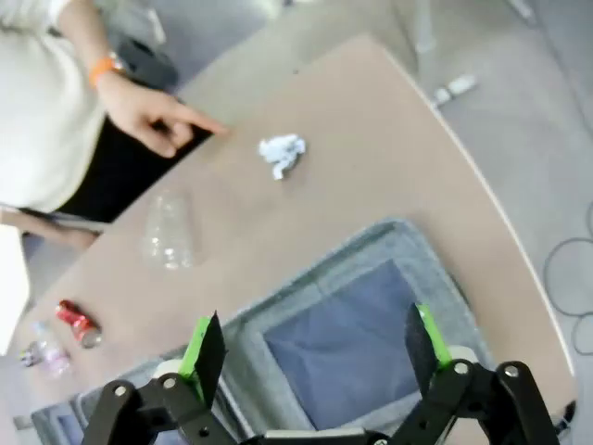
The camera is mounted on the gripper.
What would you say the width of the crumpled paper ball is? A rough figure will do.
6 centimeters
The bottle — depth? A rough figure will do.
61 centimeters
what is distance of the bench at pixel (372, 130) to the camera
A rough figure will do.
43 centimeters
